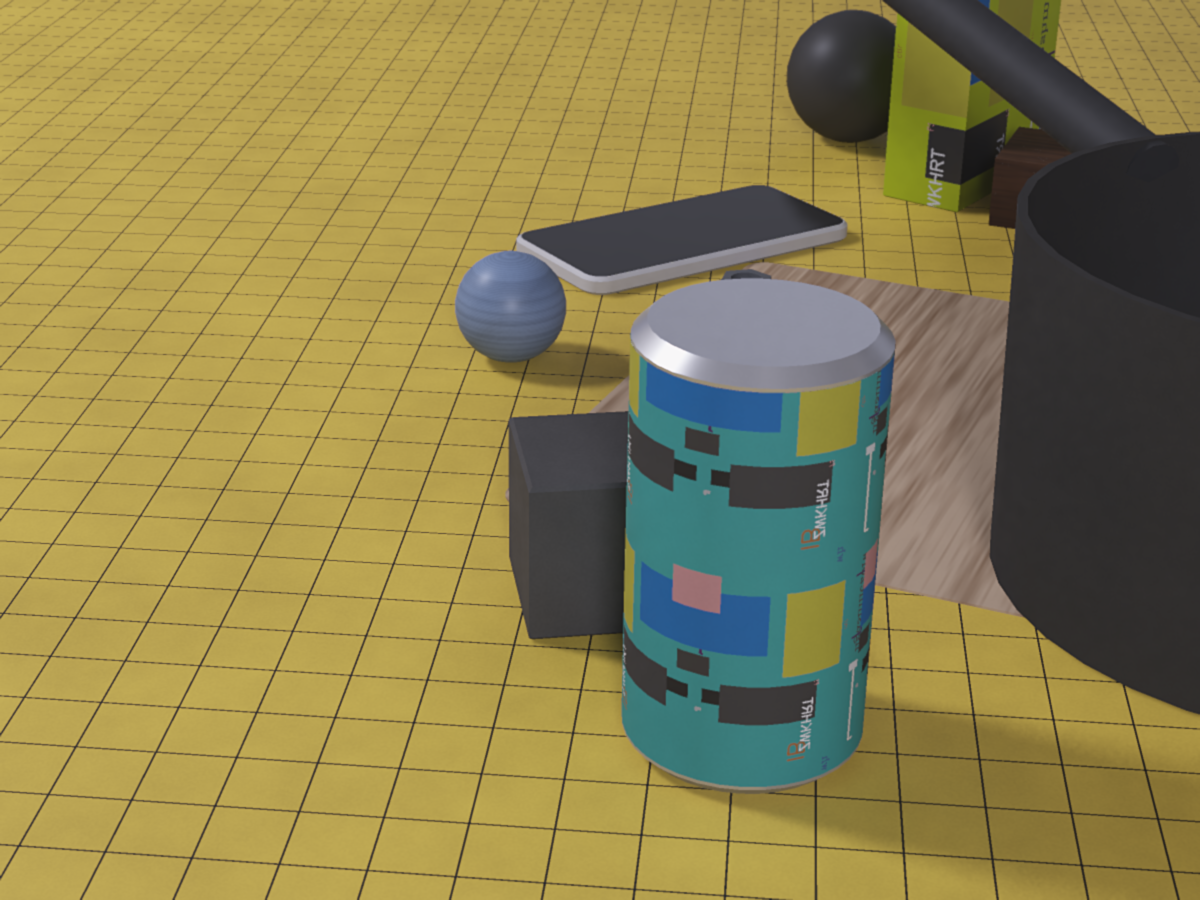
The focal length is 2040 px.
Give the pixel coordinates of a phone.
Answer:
[681,238]

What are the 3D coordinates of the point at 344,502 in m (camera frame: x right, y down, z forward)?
(-0.085, 0.018, 0.682)

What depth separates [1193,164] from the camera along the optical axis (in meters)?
0.684

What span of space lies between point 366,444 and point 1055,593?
0.829 feet

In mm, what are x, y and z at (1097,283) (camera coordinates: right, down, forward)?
(135, -45, 553)

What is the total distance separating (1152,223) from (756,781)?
269 mm

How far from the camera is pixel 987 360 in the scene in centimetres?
79.8

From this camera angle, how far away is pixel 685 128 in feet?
3.522

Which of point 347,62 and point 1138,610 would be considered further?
point 347,62

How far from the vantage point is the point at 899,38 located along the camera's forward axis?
0.943 metres

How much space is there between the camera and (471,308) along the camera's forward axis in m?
0.769

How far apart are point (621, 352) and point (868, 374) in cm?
31.6

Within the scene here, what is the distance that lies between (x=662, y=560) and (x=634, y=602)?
0.022m

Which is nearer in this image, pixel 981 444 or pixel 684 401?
pixel 684 401

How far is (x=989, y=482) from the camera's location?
701mm

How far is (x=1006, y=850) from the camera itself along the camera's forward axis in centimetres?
51.6

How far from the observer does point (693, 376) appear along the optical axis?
48.6 cm

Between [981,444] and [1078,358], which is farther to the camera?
[981,444]
